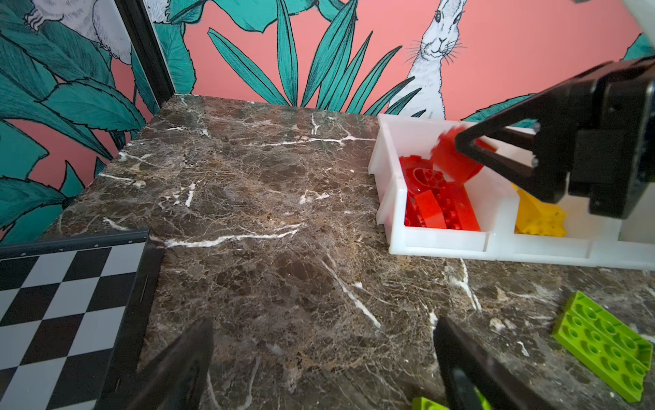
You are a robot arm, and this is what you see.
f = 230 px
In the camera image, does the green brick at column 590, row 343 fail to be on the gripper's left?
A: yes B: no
A: yes
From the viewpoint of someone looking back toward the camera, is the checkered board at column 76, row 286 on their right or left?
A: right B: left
A: right
